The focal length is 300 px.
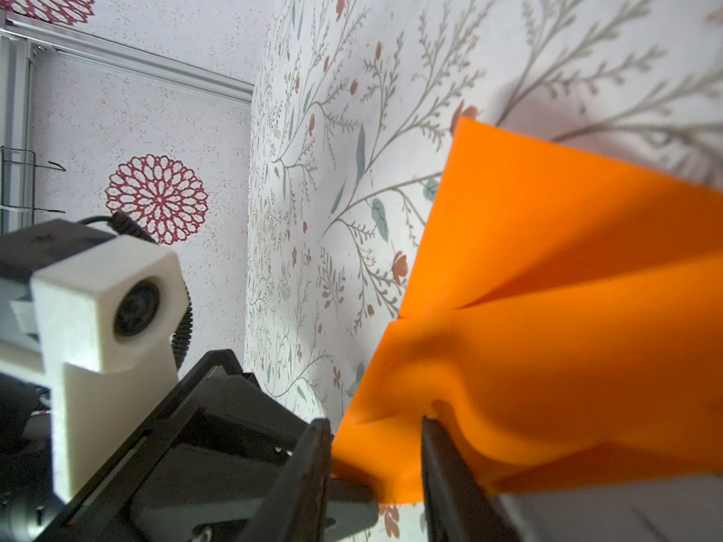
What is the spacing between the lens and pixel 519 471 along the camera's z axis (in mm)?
69

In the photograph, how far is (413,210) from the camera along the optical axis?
0.372ft

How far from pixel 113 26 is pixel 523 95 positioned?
0.74 metres

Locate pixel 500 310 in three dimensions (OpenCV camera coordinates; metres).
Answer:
(0.033, 0.009, 0.071)

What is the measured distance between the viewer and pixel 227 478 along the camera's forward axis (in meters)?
0.11

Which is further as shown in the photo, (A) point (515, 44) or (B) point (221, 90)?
(B) point (221, 90)

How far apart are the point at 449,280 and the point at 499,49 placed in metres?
0.06

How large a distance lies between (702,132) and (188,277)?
0.74 m

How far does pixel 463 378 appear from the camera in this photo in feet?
0.26

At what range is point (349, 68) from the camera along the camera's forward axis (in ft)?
0.56

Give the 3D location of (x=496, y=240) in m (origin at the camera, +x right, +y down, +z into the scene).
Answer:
(0.032, -0.007, 0.070)

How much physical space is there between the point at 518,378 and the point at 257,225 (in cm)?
49.0

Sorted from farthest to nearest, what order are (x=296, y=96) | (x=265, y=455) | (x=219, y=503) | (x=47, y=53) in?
(x=47, y=53) > (x=296, y=96) > (x=265, y=455) > (x=219, y=503)

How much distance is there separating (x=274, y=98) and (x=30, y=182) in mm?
475

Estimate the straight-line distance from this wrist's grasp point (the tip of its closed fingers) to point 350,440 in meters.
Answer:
0.03

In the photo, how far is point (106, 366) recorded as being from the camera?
93 mm

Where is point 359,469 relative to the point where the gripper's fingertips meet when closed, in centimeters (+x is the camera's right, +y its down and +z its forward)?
(-0.4, 2.5, 2.6)

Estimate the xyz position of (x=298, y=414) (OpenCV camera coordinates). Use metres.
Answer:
(-0.050, 0.109, 0.251)

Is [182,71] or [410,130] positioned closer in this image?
[410,130]

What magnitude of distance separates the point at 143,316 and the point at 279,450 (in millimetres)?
73

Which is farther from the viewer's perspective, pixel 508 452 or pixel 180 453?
pixel 180 453

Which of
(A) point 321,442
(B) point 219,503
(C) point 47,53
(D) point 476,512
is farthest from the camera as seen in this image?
(C) point 47,53

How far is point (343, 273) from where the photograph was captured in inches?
6.79

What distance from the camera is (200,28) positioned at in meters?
0.52

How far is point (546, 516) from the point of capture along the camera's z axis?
6.6 centimetres

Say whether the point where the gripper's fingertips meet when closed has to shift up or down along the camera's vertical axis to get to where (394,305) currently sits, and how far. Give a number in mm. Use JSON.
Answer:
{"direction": "up", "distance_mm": 35}

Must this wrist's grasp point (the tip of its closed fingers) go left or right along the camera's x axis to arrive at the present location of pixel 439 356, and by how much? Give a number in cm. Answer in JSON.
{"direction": "right", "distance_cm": 1.9}
